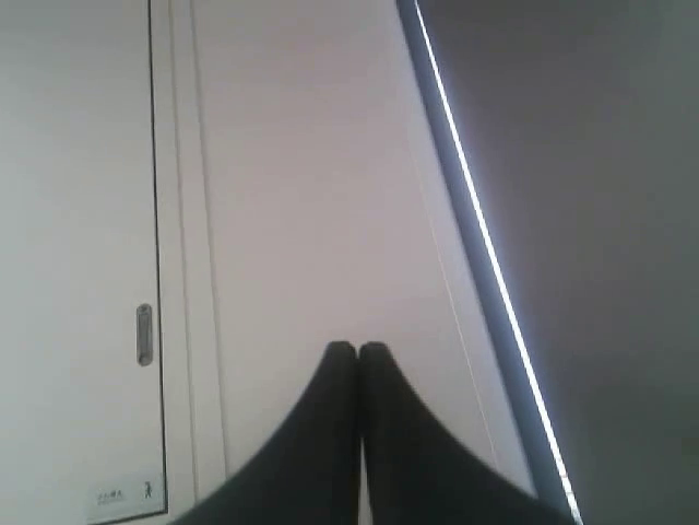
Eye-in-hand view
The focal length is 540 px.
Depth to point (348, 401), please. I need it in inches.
3.6
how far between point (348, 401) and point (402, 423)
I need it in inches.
0.5
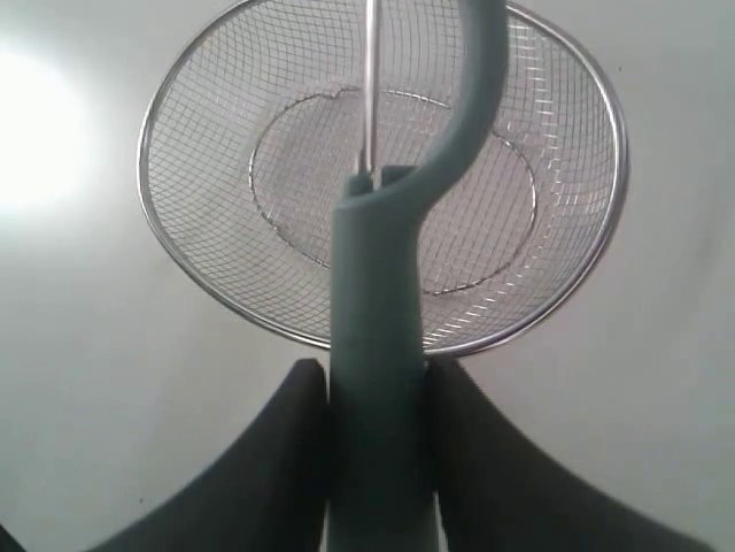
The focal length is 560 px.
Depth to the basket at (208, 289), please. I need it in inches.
13.2
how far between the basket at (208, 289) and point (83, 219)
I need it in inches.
8.6
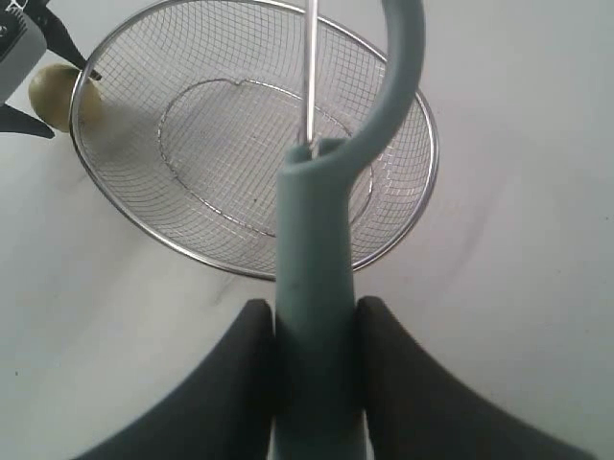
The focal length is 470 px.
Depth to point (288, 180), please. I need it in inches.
4.7
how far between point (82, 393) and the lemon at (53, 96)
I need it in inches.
9.9
